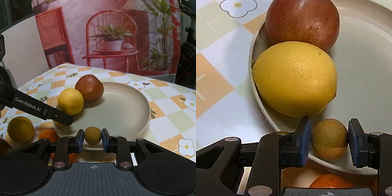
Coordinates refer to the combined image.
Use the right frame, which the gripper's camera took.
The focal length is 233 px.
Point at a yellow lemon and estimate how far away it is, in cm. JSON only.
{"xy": [294, 78], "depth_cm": 15.2}
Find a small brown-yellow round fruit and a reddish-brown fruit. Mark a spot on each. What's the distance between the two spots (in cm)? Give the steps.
Small brown-yellow round fruit: pixel (330, 139), depth ≈ 14.3 cm
Reddish-brown fruit: pixel (302, 18), depth ≈ 17.6 cm
Gap in the image plane ≈ 8.6 cm
Depth gap = 17.6 - 14.3 = 3.3 cm
Distance = √(gap in the image plane² + depth gap²) = √(8.6² + 3.3²) = 9.2 cm
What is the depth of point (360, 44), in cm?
24.9
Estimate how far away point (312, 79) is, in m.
0.156
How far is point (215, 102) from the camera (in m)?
0.177
